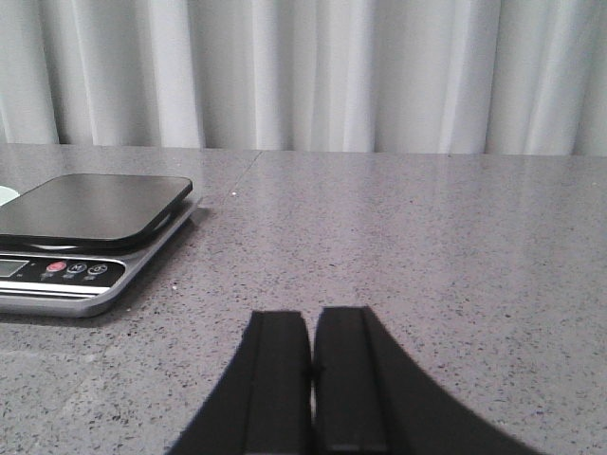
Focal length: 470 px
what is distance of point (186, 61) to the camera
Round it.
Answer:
About 69 centimeters.
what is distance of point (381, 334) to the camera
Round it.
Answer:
About 9 centimeters.
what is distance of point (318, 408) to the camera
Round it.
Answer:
About 8 centimeters.
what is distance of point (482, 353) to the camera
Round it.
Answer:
About 27 centimeters.
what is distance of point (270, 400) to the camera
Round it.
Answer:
About 8 centimeters.
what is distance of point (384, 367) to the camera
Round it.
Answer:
About 8 centimeters.
